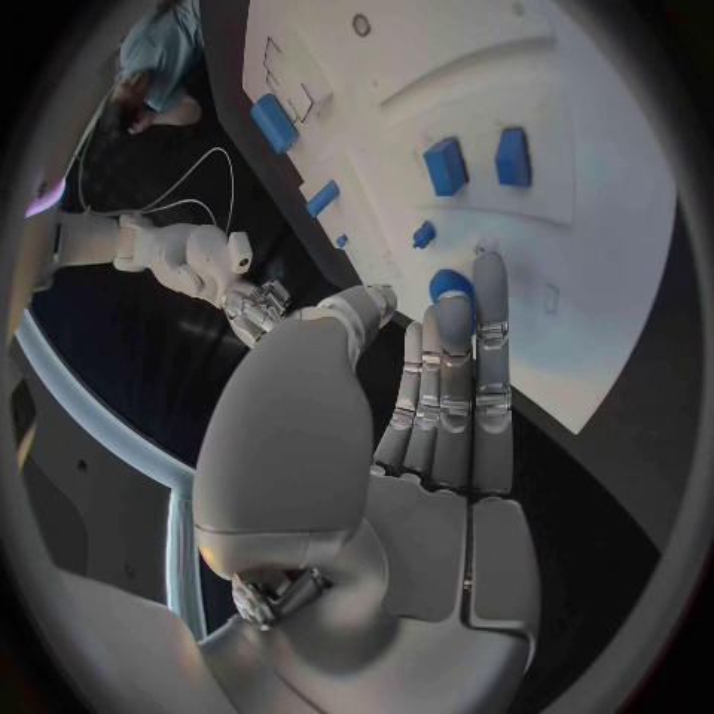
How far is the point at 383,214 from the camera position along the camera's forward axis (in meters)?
0.20

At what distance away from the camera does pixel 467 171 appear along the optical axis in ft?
0.28

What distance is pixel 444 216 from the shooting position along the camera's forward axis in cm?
13.3

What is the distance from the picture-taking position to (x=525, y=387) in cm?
16.8

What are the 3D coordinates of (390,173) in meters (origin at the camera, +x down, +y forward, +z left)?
(-0.124, 0.142, -0.026)

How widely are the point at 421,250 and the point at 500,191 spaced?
0.367 ft

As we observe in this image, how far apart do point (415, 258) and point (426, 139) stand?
11.7 cm

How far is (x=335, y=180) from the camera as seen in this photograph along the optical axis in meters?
0.21

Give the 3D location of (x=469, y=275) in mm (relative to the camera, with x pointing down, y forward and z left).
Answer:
(-58, 156, -96)

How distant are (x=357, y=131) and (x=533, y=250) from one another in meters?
0.15

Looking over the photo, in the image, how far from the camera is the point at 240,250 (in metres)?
0.30

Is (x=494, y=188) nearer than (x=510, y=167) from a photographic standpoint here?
No

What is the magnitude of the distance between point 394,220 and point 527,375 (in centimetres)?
18.2

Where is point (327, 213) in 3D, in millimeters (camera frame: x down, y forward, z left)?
(-181, 283, 50)

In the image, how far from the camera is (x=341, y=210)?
24.6 centimetres

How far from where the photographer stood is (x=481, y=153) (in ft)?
0.23

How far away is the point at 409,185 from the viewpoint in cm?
13.6

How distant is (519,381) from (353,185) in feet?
0.81

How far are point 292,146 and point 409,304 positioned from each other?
26.0cm
